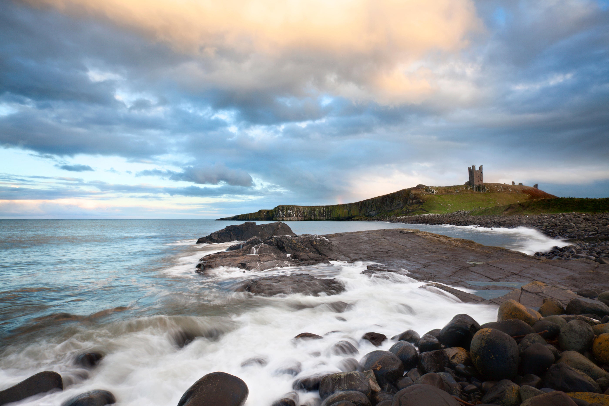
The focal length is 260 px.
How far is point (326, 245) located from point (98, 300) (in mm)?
11091

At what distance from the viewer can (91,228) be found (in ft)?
237

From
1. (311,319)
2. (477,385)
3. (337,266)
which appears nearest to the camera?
(477,385)

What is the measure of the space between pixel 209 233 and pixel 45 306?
44415 mm

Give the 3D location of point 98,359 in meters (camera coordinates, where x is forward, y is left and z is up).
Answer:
(5.19, 4.07, -3.09)

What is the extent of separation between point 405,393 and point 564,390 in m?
2.15

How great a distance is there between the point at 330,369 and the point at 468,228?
47.1m

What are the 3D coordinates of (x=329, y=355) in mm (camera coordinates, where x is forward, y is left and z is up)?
(5094, -484, -2953)

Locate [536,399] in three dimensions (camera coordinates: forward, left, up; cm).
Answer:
(265, -235, -198)

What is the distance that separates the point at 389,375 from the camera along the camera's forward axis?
12.9 feet

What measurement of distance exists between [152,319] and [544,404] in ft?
25.8

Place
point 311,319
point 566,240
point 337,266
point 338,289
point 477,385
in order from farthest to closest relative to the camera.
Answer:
point 566,240 > point 337,266 > point 338,289 > point 311,319 > point 477,385

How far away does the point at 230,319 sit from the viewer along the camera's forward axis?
7.09 metres

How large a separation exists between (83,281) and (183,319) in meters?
8.53

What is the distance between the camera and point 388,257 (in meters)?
13.9

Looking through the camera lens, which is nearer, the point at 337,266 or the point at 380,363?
the point at 380,363

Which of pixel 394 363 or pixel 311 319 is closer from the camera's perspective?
pixel 394 363

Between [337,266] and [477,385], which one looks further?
[337,266]

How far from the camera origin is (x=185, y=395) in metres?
3.63

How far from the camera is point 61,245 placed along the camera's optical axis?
2898cm

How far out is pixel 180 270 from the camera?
1405cm

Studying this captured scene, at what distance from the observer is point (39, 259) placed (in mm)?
18500

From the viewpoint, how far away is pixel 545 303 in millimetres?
5801
